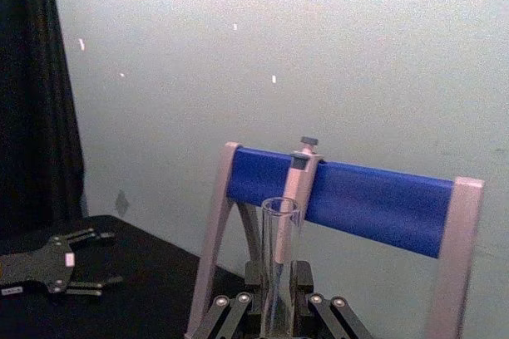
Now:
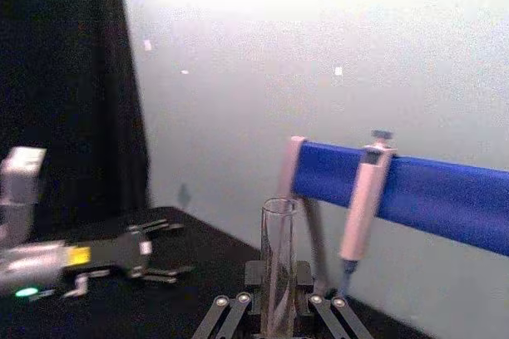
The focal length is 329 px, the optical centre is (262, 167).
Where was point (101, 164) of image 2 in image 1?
[27, 171]
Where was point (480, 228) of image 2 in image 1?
[396, 228]
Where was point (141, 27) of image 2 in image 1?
[74, 26]
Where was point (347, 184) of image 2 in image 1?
[278, 188]
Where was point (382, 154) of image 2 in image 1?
[309, 159]
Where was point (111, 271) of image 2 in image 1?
[24, 287]
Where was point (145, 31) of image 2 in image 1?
[78, 31]
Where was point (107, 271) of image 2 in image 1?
[20, 288]
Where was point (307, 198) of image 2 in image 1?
[241, 203]
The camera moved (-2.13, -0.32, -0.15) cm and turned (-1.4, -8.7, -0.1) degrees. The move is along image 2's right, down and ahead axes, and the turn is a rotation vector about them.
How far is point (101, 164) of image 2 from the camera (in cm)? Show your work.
In image 1: (27, 171)
Lens distortion: small
Without the rotation = (27, 171) rotated by (1.4, 8.7, 0.1) degrees = (96, 163)
Parallax in x = 96 − 101 = -5 px, too small to triangulate
Estimated depth ≈ 100.6 cm
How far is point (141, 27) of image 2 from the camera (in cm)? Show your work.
In image 1: (74, 26)
Lens distortion: small
Without the rotation = (74, 26) rotated by (1.4, 8.7, 0.1) degrees = (134, 26)
Parallax in x = 134 − 141 = -7 px, too small to triangulate
Estimated depth ≈ 91.9 cm
